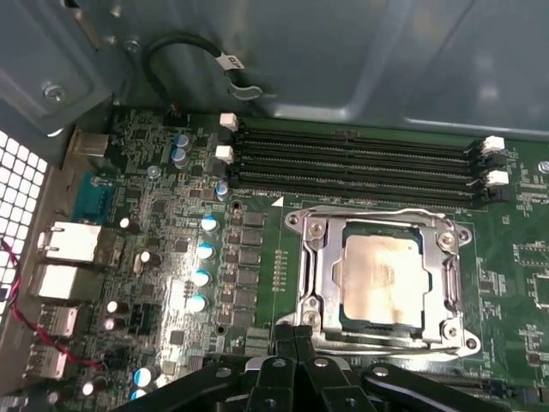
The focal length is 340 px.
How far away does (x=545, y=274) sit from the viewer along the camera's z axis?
181 mm

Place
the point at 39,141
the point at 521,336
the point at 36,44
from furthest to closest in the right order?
the point at 521,336 → the point at 39,141 → the point at 36,44

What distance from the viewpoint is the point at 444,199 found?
19.0 cm

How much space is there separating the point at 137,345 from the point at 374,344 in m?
0.118

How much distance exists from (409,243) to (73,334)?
0.170m

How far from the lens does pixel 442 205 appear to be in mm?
190

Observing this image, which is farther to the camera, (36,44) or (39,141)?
(39,141)

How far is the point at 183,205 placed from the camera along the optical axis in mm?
190

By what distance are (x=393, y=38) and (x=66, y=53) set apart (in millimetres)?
131

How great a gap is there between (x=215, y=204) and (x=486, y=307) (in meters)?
0.154

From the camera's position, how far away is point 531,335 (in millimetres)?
172

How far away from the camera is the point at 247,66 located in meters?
0.172

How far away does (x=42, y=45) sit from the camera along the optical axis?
0.389 feet

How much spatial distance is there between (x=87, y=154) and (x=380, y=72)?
15.1 cm

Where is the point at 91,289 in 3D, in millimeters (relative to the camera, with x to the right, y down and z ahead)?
(-89, 39, 166)

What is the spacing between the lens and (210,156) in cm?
18.6

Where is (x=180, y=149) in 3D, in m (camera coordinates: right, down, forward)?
(-0.051, -0.034, 0.190)

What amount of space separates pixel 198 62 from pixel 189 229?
0.086 metres

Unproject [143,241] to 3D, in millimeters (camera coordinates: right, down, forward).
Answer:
(-70, 17, 184)

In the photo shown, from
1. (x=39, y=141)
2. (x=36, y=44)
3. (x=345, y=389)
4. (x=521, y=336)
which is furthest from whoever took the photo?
(x=521, y=336)

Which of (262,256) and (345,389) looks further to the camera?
(262,256)

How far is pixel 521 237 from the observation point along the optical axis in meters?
0.187
